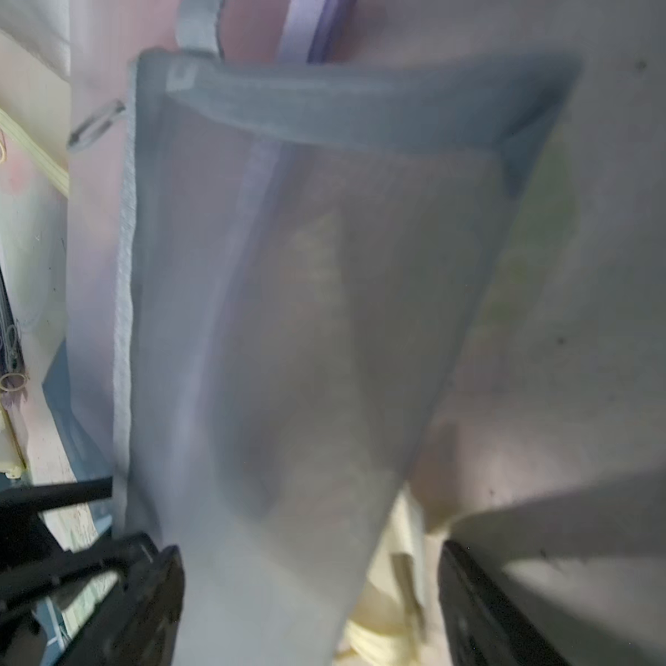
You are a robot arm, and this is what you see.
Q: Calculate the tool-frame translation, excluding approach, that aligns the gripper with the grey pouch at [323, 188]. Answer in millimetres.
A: It's 4 mm to the right and 80 mm up.
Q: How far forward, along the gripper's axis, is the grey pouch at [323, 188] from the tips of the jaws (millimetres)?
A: About 23 mm, forward only.
